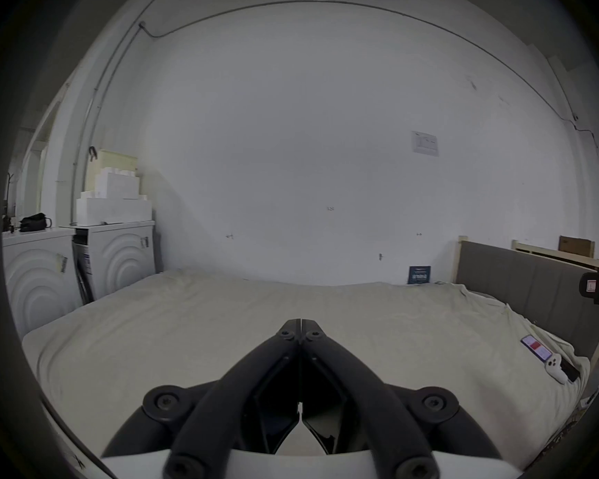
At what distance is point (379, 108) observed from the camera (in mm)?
1055

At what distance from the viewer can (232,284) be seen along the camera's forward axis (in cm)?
105.4

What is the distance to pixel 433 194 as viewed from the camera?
109.3 centimetres

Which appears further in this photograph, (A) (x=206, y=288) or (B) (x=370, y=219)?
(B) (x=370, y=219)

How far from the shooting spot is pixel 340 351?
0.076 m

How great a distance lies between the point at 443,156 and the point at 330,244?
1.041 meters

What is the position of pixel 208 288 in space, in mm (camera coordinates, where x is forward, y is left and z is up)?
(948, 483, -259)

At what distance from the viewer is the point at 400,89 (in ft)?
3.333

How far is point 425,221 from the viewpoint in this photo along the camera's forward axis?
44.06 inches

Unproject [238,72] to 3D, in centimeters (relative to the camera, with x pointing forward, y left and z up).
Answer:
(108.6, 47.2, 127.1)

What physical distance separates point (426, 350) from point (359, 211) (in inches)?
33.84

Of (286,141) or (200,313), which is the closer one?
(200,313)

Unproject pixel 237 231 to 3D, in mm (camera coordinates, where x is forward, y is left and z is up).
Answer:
(1224, 401, 51)

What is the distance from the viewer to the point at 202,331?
566 millimetres

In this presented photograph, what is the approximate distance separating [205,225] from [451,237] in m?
1.728

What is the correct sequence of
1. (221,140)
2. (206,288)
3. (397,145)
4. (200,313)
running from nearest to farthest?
(200,313) < (206,288) < (397,145) < (221,140)

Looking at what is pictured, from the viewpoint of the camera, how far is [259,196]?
1.188 meters

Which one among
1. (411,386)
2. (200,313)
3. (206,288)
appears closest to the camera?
(411,386)

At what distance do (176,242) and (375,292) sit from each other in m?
1.391

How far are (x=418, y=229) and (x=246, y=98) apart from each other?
148.3 cm

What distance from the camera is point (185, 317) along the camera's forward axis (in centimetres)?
63.3

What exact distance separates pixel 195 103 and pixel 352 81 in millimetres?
1190
